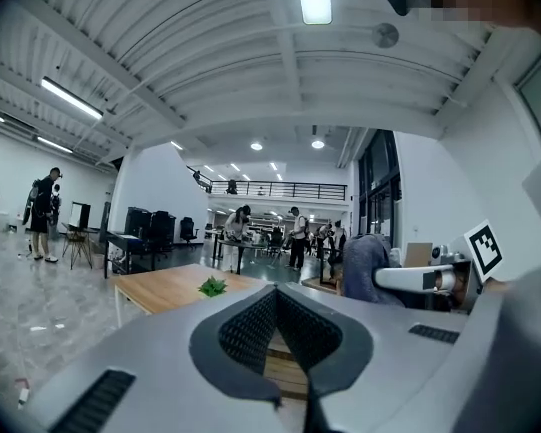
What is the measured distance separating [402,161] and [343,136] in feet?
12.040

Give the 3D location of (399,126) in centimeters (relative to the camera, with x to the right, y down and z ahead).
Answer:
(160.9, -111.8, 134.5)

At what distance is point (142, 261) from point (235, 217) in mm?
2155

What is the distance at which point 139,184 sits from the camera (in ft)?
9.894

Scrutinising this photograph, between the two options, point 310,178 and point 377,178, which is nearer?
point 377,178

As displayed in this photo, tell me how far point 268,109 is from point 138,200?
368.0 cm

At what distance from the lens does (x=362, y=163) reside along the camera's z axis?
5.607 metres

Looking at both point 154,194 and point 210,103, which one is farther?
point 154,194

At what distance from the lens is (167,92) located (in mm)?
1492

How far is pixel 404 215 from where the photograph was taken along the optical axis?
223.9 cm

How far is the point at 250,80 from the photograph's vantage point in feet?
4.544

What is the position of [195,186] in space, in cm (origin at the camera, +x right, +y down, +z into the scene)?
(-302.9, -119.6, 567.3)

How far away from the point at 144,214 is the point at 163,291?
3171 mm

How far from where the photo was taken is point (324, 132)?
5283 mm

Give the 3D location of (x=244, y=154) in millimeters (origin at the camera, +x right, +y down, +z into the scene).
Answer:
(-1360, -3215, 7408)

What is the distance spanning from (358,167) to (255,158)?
4.921 meters

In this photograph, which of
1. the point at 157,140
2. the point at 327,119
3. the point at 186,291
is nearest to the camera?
the point at 186,291

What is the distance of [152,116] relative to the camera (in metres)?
1.961

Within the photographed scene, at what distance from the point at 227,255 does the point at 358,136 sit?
5.894m

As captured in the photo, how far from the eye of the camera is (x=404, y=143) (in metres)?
2.197

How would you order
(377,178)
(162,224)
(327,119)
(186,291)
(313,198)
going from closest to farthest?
(186,291) < (327,119) < (162,224) < (377,178) < (313,198)

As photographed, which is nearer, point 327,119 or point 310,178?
point 327,119

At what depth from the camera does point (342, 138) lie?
5430mm
